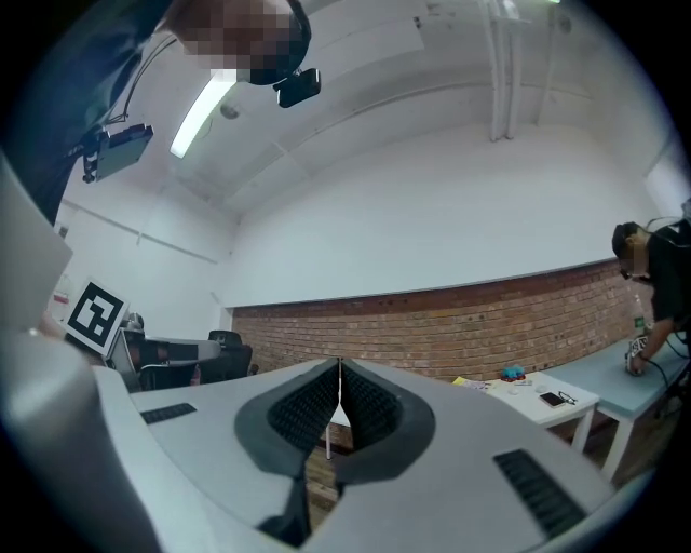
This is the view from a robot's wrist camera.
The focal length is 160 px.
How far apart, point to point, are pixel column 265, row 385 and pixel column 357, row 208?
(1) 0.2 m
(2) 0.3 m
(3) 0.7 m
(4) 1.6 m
4
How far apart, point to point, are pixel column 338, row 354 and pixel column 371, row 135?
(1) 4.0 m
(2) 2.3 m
2
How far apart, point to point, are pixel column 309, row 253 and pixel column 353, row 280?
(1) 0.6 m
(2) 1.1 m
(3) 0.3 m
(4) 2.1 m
1
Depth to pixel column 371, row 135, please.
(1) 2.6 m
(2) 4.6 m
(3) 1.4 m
3
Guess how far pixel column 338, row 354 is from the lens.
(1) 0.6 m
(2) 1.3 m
2
